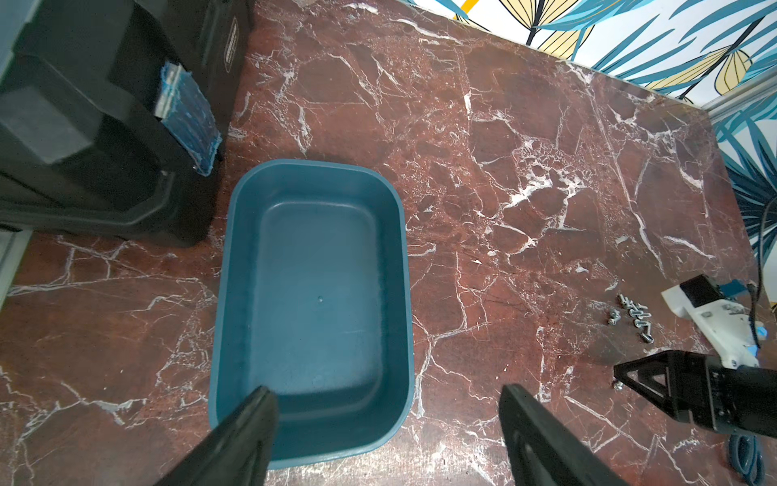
Is the black moulded-plastic toolbox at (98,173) found on the right side of the jaws from the camera's view? Answer yes or no. No
How much more must the gripper move forward for its fingers to be level with the black moulded-plastic toolbox? Use cm. Digits only. 8.6
In the robot's wrist image, does the tool tip move up or down to aim at the black moulded-plastic toolbox? up
